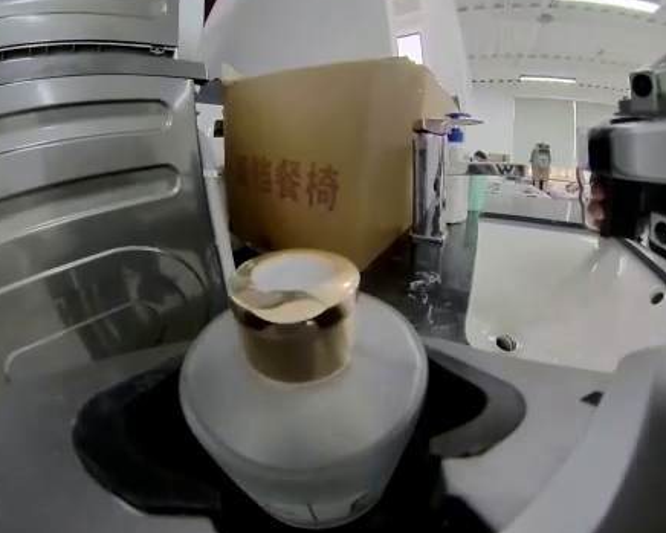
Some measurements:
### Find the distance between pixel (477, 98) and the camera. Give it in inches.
about 179.2 in

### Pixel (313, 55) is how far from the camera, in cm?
about 82.2 cm

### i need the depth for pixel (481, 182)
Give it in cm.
about 45.8 cm

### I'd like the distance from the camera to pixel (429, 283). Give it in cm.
about 23.7 cm

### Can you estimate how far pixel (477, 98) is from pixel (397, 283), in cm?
about 714.6 cm

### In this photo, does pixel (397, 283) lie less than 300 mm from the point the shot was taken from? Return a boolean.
true

